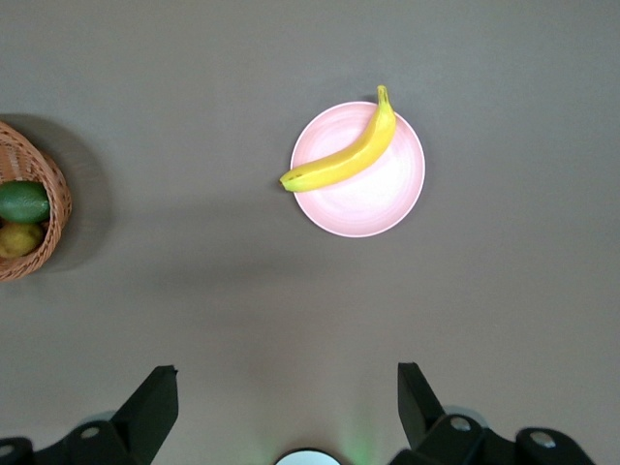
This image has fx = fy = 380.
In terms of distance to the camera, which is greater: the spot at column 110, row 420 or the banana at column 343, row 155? The banana at column 343, row 155.
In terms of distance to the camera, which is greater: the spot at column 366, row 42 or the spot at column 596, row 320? The spot at column 596, row 320.
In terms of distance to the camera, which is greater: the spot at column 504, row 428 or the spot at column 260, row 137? The spot at column 504, row 428.
